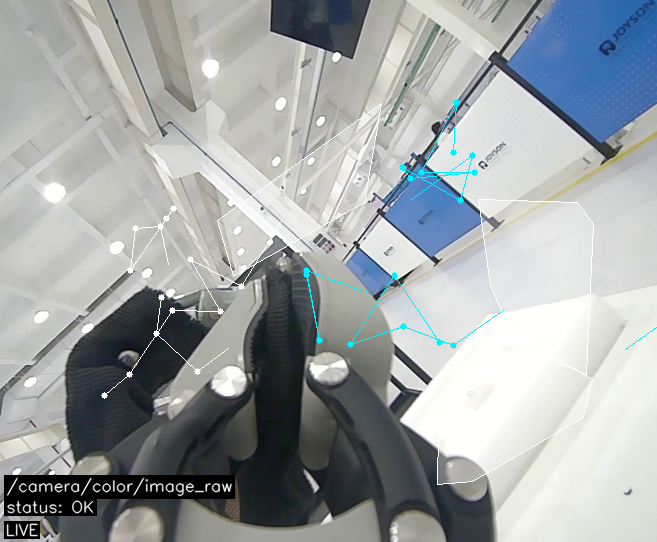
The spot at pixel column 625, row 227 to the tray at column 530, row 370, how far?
Approximately 2.01 m
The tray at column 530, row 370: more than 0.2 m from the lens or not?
Yep
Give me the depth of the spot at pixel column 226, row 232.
Approximately 4.94 m
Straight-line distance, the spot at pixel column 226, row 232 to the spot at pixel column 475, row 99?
Approximately 3.26 m
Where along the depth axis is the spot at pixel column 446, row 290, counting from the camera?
Approximately 3.59 m
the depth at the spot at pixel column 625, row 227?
Approximately 1.93 m
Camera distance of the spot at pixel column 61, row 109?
Approximately 2.62 m
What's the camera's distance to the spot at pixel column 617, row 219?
Approximately 2.06 m
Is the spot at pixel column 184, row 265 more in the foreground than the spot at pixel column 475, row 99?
Nope
